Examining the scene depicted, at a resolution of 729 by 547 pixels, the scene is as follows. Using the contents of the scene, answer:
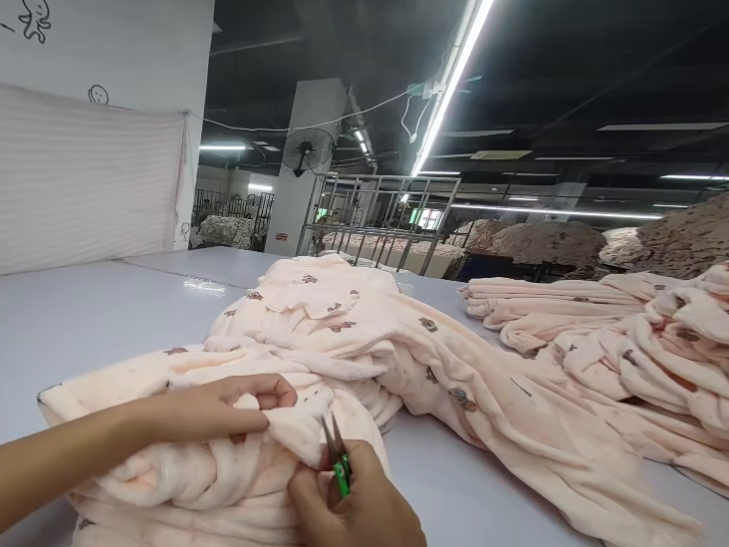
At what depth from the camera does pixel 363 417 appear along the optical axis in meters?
0.362

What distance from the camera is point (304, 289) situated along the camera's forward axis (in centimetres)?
55.9

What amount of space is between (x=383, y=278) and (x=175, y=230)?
1.764 metres

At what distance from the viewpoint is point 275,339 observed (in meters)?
0.395

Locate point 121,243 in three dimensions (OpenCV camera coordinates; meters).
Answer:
(-1.187, -0.217, 1.299)

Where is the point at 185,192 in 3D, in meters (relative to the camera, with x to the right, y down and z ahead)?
(-1.091, -0.725, 1.806)

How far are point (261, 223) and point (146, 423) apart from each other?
5313 millimetres

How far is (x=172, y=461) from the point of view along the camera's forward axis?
0.190 metres

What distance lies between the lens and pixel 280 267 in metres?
0.625

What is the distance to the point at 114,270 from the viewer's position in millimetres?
1254

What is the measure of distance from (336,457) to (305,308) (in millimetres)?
273

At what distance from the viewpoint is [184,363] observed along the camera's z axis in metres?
0.291

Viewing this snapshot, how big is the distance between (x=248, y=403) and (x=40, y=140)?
1.345 metres

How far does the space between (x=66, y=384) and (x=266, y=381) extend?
0.635 feet

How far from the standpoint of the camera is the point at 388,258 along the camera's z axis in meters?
3.675

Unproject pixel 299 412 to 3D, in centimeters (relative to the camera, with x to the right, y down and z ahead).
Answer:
(-4.5, 14.2, 24.3)

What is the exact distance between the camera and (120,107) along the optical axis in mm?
1082
